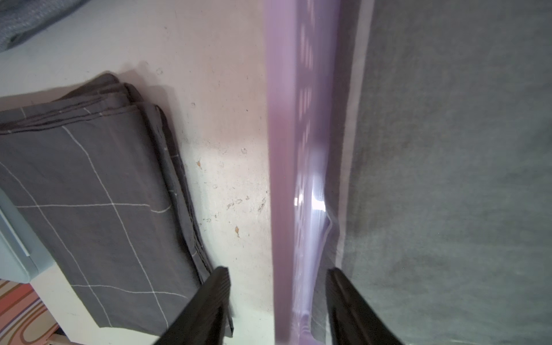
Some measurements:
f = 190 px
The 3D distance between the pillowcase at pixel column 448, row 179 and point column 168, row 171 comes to 6.6 inches.
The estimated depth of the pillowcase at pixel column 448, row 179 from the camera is 3.5 inches.
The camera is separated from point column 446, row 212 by 3.7 inches.
